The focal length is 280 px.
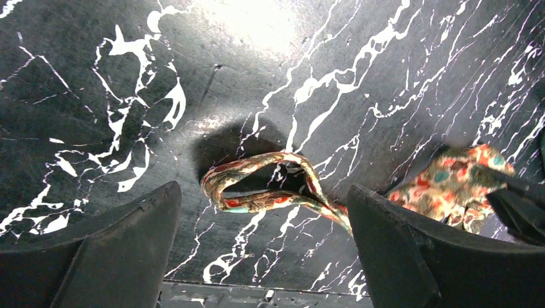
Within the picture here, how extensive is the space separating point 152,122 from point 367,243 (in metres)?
0.132

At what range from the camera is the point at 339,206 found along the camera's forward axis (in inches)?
10.54

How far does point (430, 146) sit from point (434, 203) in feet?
0.191

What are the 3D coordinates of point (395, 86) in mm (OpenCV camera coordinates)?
(105, -58, 227)

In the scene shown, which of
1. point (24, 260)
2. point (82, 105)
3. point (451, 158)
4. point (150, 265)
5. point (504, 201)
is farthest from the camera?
point (451, 158)

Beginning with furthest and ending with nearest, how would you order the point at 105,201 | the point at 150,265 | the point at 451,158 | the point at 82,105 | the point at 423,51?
the point at 451,158, the point at 423,51, the point at 105,201, the point at 82,105, the point at 150,265

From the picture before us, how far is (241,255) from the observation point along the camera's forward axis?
0.247 meters

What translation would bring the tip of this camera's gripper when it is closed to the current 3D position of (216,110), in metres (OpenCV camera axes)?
(-0.030, -0.047, 0.026)

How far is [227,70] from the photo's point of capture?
0.167 meters

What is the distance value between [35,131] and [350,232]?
10.83 inches

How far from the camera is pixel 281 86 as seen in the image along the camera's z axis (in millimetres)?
186

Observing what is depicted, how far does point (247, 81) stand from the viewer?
0.175 meters

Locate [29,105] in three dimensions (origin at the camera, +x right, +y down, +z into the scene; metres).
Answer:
(-0.118, -0.025, 0.136)

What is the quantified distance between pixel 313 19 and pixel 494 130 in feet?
0.940

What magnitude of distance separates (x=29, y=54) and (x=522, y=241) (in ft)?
1.367

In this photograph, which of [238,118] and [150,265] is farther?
[238,118]

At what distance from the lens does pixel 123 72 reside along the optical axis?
0.145m

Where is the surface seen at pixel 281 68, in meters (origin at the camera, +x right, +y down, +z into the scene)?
(0.009, -0.057, 0.180)

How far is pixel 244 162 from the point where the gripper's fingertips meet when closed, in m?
0.048

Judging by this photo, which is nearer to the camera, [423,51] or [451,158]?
[423,51]

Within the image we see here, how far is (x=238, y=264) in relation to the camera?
0.824 feet

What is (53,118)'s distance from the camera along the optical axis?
14.2 cm

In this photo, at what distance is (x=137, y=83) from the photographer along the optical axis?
0.150 meters

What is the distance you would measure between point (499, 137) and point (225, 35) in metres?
0.358

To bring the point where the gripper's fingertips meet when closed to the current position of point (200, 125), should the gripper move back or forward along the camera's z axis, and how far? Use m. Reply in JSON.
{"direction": "forward", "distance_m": 0.027}

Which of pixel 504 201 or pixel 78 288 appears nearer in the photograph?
pixel 78 288

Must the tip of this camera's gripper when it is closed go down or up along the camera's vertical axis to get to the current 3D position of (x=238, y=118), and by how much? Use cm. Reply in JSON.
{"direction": "up", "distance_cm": 4.3}
